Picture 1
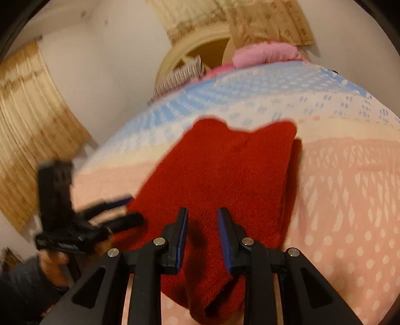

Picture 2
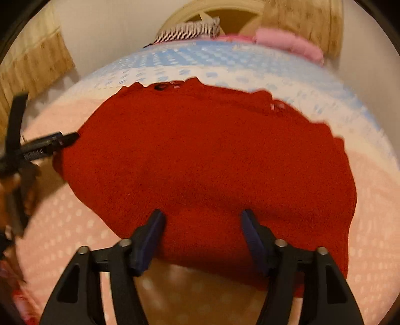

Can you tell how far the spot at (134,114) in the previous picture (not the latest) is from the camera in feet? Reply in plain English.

I'd say 7.1 feet.

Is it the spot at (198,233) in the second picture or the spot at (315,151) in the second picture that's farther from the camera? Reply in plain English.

The spot at (315,151) in the second picture is the more distant one.

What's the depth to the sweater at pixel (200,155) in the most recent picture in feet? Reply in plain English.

Looks like 0.5 feet.

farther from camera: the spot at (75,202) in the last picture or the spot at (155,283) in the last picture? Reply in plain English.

The spot at (75,202) in the last picture, I'd say.

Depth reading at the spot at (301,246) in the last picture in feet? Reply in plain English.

0.3 feet, roughly.

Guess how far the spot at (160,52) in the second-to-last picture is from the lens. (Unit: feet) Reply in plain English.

Its depth is about 4.7 feet.

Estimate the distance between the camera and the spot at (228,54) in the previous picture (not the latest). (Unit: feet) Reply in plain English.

Its depth is about 4.1 feet.

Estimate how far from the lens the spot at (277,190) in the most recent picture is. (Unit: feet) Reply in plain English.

That's 0.4 feet.

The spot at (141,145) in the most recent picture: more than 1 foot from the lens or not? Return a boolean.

False

